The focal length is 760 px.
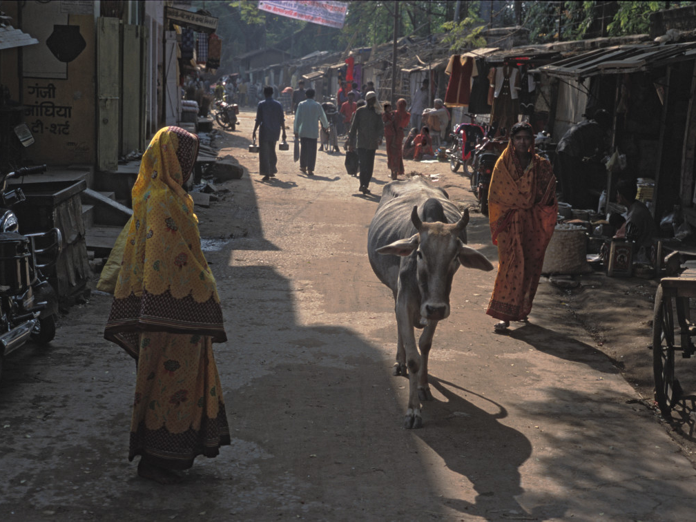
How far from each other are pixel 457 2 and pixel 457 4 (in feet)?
0.39

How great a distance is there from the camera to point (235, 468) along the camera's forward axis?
13.4 feet

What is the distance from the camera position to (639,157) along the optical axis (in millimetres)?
11747

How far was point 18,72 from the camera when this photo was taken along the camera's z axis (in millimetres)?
10464

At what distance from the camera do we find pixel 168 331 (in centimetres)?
368

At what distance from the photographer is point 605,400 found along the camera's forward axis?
555 cm

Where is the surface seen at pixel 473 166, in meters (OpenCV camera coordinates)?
(2.57, -1.95, 15.65)

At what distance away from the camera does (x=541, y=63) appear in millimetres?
13891

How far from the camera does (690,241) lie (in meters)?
9.22

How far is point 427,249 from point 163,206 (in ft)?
5.85

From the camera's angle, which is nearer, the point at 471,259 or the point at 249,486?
the point at 249,486

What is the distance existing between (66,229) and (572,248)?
5.64 m

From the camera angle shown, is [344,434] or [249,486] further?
[344,434]

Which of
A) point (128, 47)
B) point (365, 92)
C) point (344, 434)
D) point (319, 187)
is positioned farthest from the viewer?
point (365, 92)

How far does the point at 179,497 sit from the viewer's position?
3709mm

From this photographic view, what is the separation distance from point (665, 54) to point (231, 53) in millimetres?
57377

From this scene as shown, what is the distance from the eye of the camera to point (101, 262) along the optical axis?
821 centimetres

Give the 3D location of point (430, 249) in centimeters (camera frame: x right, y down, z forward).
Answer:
(52, -7, 478)

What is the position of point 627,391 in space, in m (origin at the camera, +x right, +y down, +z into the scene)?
(2.10, 0.98, 5.74)

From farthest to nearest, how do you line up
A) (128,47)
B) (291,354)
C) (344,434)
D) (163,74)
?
(163,74) > (128,47) > (291,354) > (344,434)

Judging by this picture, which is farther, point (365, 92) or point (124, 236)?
point (365, 92)

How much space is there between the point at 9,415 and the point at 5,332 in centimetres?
66

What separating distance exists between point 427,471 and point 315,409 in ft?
3.54
